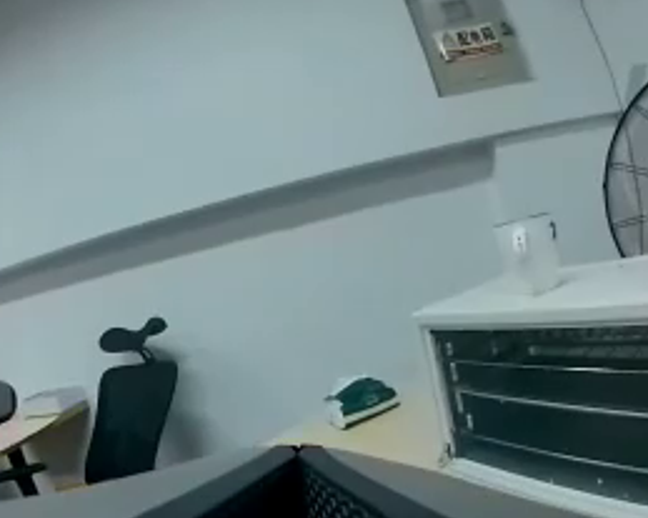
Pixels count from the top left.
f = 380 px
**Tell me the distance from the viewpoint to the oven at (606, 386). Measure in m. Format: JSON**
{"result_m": 0.35}

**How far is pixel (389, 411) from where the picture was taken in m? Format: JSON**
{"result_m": 0.84}

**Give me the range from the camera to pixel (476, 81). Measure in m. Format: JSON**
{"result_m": 1.43}

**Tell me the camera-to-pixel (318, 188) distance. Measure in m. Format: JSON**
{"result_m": 1.57}

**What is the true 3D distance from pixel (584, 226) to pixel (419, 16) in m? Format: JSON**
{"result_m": 1.13}

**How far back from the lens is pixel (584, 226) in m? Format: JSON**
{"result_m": 1.42}

